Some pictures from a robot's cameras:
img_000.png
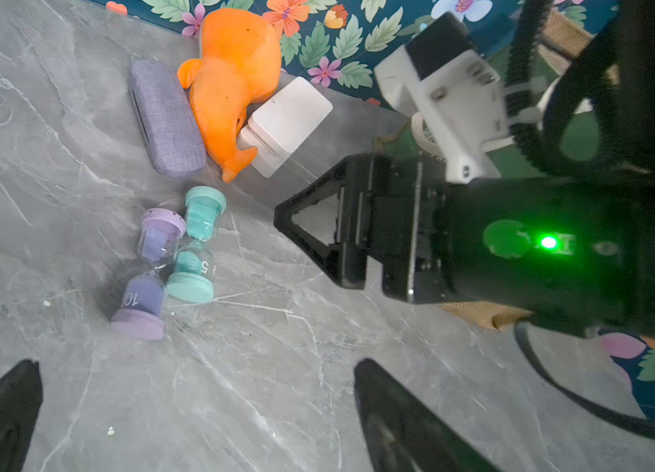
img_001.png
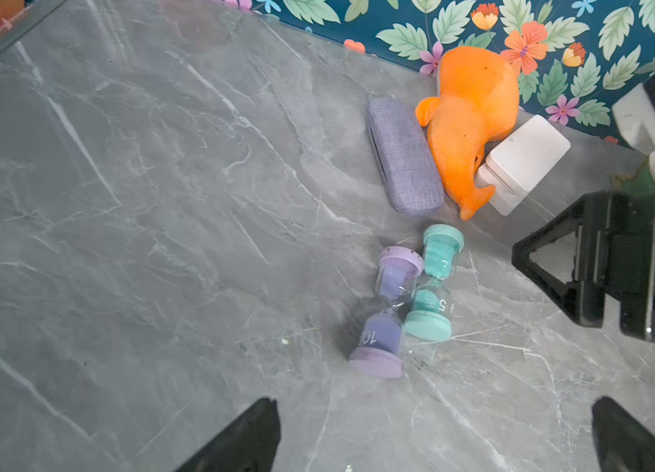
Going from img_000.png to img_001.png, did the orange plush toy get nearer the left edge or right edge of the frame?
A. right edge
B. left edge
A
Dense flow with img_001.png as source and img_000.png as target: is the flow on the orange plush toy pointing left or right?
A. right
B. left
B
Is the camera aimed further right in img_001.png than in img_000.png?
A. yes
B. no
B
